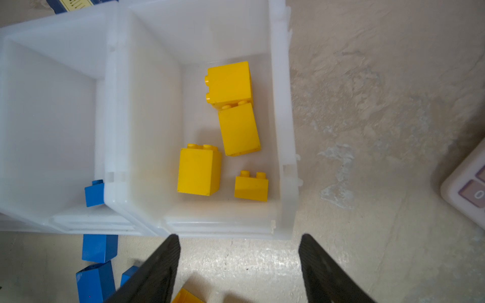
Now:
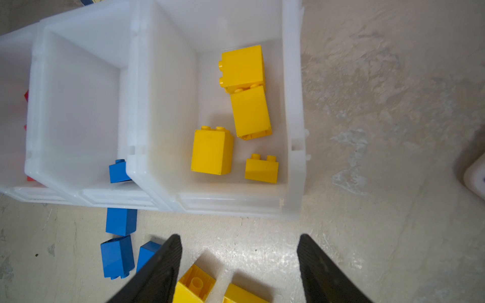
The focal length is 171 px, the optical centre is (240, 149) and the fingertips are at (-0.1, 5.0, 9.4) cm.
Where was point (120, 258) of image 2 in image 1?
[99, 287]
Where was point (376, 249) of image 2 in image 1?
[365, 262]
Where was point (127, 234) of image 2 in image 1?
[107, 260]
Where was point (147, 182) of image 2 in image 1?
[129, 210]
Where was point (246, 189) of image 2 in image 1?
[236, 208]
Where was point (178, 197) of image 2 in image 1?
[163, 221]
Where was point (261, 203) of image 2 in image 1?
[252, 223]
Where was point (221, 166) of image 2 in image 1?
[209, 186]
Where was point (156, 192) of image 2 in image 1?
[139, 219]
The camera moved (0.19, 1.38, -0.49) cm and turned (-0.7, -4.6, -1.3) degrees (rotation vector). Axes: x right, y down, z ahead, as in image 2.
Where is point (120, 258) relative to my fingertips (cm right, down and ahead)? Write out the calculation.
Match in image 1: (99, 287)
Lens distortion: small, but non-square pixels can throw off triangulation
Estimated depth ≈ 21.1 cm
Right of the camera ≈ -14.8 cm
Down from the camera ≈ 12.8 cm
Offset = (right, down, depth) - fingertips = (-14.8, 12.8, 21.1) - (-0.1, 5.0, 9.4) = (-14.7, 7.8, 11.7) cm
Between the fingers? no
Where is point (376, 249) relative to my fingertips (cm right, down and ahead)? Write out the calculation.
Match in image 1: (365, 262)
Lens distortion: small
Without the rotation = (365, 262) rotated by (0.7, 4.6, 1.3) degrees = (383, 269)
Disparity in y = 269 - 249 = 20 px
Pixels from centre = 269 - 149 = 120 px
Depth = (focal length · move down - pixels from centre · move ahead) / disparity = (171 · 1.38 - 120 · (-0.49)) / 20 = (235.98 - (-58.8)) / 20 = 294.78 / 20 = 14.7 cm
Right of the camera ≈ 11.8 cm
Down from the camera ≈ 8.1 cm
Offset = (right, down, depth) - fingertips = (11.8, 8.1, 14.7) - (-0.1, 5.0, 9.4) = (11.9, 3.1, 5.3) cm
Between the fingers? no
